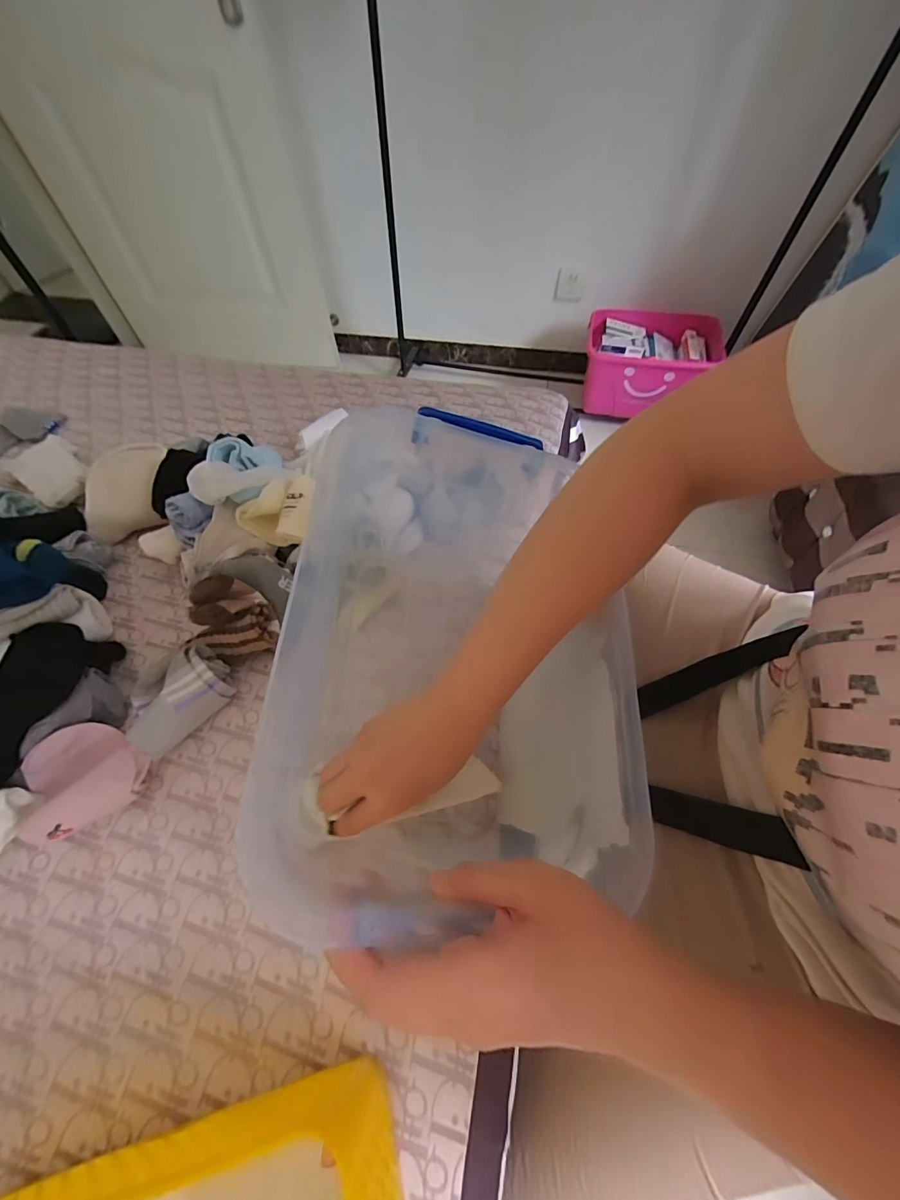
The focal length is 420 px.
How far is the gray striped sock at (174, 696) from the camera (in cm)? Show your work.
Edge pixels: (216, 658), (143, 754)
Real span ≈ 11.6 cm
Span in pixels = √((216 - 143)² + (754 - 658)²) = 121 px
Depth = focal length · real span / span in pixels = 420 · 11.6 / 121 = 40.3 cm
